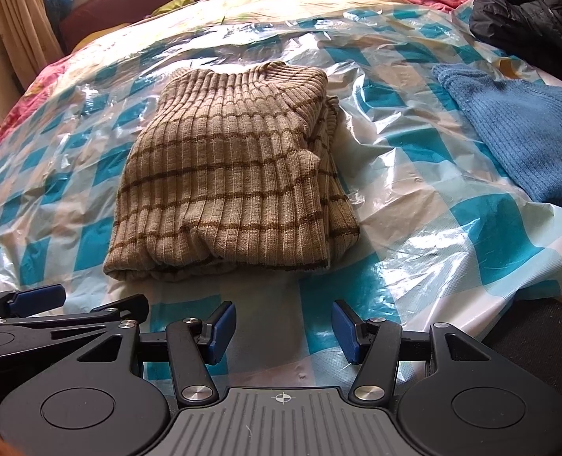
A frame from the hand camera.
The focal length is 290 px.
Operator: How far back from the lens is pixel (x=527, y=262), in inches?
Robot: 5.1 inches or so.
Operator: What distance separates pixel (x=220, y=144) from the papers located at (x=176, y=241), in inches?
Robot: This photo doesn't show any papers.
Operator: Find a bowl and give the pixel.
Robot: I can't spot any bowl.
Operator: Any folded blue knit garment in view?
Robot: Yes.
